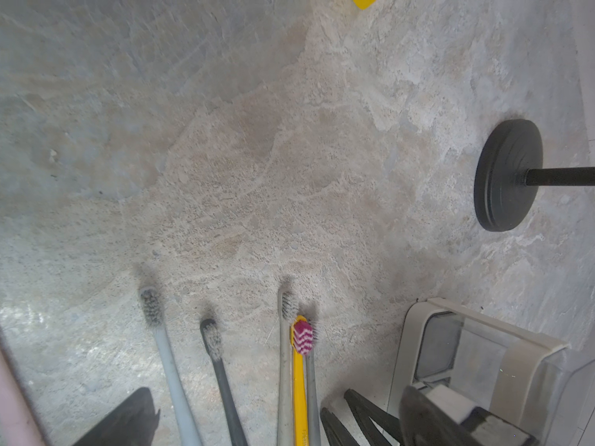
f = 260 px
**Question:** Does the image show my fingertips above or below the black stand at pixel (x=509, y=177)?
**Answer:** Below

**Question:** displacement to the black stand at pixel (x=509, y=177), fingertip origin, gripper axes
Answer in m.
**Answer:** 0.242 m right, 0.025 m up, 0.212 m forward

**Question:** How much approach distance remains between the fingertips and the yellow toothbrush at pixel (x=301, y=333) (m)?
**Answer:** 0.075 m

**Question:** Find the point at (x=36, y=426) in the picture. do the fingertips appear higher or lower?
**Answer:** Higher

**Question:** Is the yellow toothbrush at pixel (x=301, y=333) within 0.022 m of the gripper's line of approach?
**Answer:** No

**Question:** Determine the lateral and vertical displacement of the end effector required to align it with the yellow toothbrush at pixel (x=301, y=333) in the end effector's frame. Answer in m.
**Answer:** 0.016 m right, 0.045 m down

